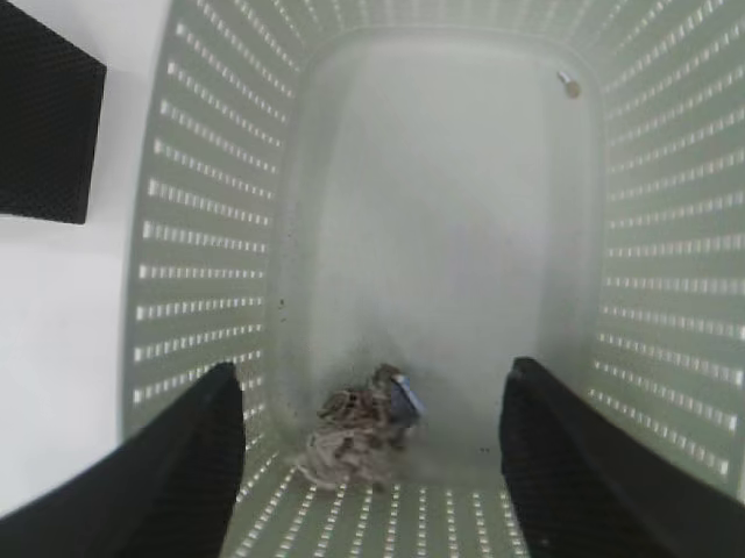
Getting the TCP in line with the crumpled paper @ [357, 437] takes 0.003 meters left and 0.082 meters down.
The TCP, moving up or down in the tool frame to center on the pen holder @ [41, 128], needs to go 0.029 meters up.
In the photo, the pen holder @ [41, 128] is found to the left of the gripper.
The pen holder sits 0.213 meters from the camera.
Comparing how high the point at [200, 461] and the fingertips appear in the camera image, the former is lower.
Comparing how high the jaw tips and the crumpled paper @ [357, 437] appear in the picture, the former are higher.
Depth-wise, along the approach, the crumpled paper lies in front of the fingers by 0.073 meters.
